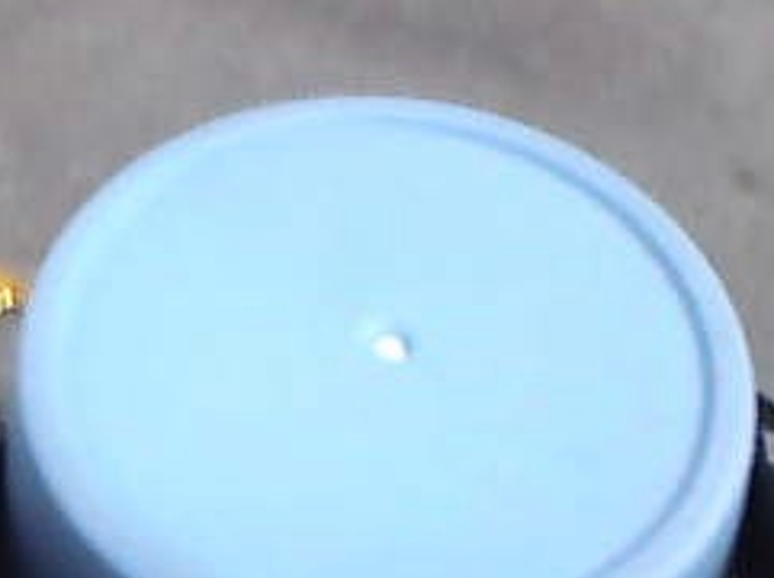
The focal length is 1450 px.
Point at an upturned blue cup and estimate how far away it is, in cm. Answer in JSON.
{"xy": [377, 454], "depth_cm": 10.2}
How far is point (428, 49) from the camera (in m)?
0.398
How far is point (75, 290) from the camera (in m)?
0.110
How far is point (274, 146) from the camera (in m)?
0.123
